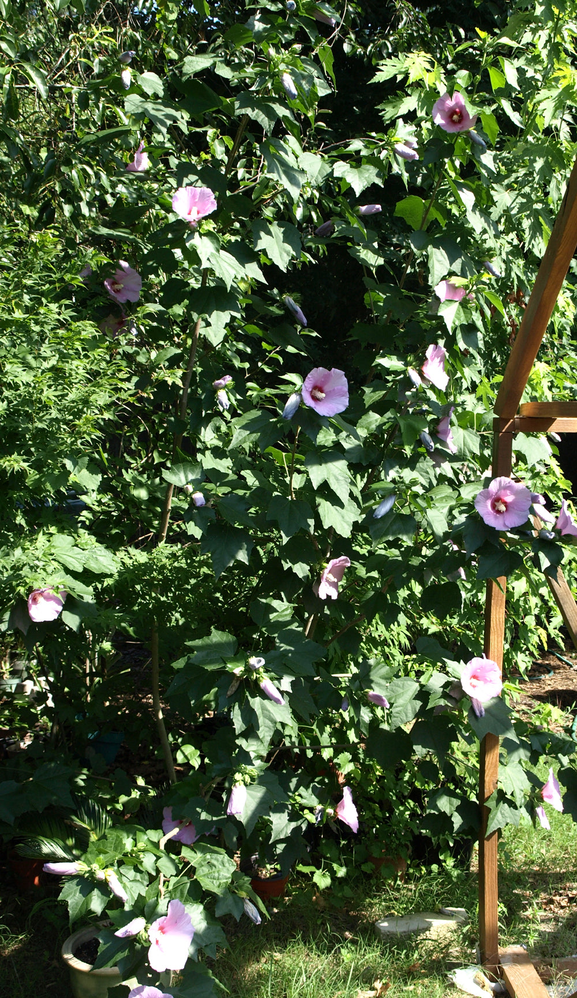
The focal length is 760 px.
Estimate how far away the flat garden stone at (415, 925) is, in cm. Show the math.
Endpoints: (375, 932), (468, 917)
Physical size ≈ 27.7 cm
Size in the image = √((468 − 375)² + (932 − 917)²) = 94 px
Distance = focal length × physical size ÷ size in the image = 760 × 27.7 ÷ 94 = 224.0 cm
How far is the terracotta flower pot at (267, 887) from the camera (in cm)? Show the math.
Endpoints: (250, 883), (288, 880)
Physical size ≈ 11.5 cm
Size in the image = √((288 − 250)² + (883 − 880)²) = 38 px
Distance = focal length × physical size ÷ size in the image = 760 × 11.5 ÷ 38 = 230.0 cm
